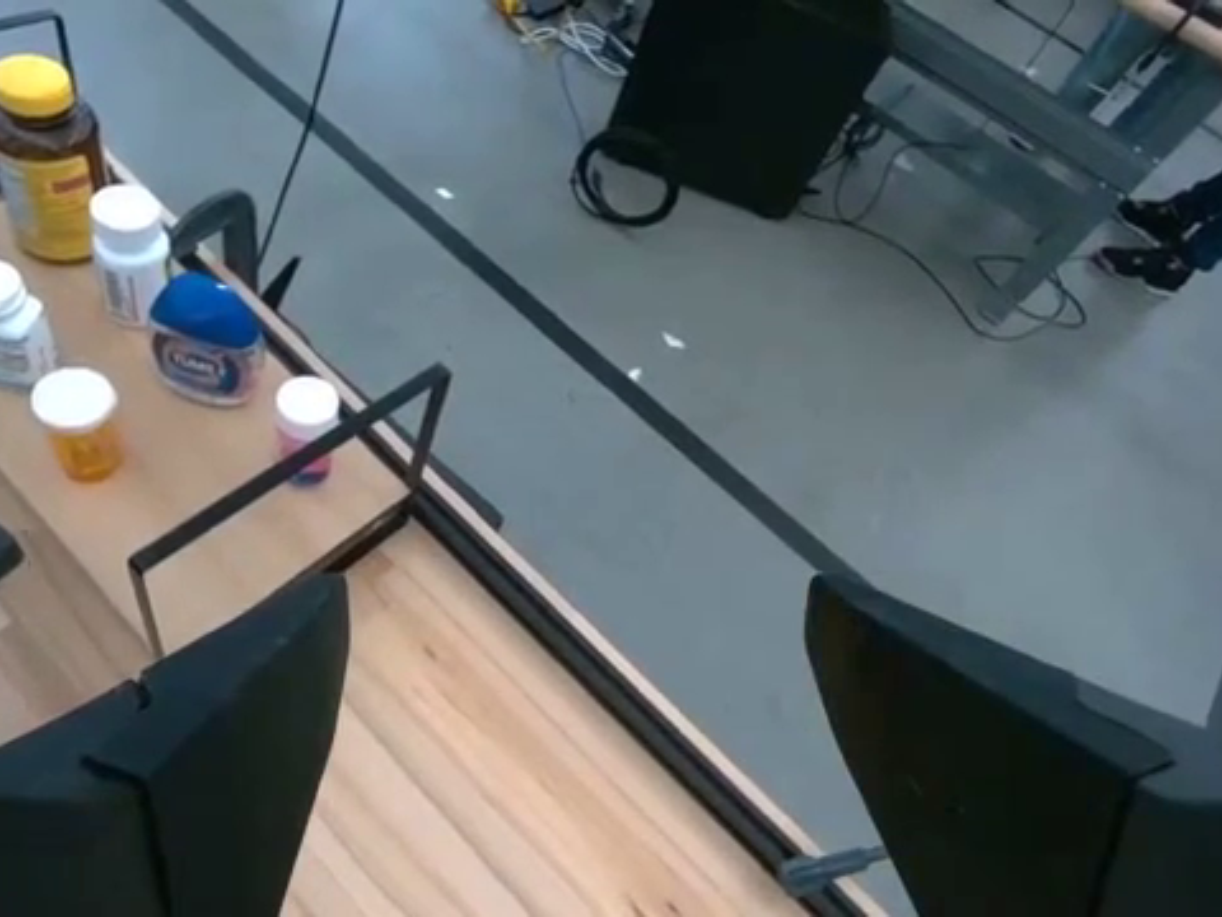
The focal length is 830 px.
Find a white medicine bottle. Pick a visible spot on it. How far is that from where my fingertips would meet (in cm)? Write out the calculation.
Where the fingertips would meet: pixel (590, 602), depth ≈ 10.9 cm
White medicine bottle: pixel (128, 230), depth ≈ 54.8 cm
Ahead = object depth − fingertip depth = 54.8 − 10.9 = 43.9 cm
Right of the fingertips ≈ -26.3 cm
Down from the fingertips ≈ -17.1 cm
Total distance = √(ahead² + right² + down²) = √(43.9² + (-26.3)² + (-17.1)²) = 54.0 cm
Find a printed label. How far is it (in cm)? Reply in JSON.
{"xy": [44, 187], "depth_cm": 57.2}
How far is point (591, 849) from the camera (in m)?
0.528
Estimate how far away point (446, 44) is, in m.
2.655
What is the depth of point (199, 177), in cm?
204.6
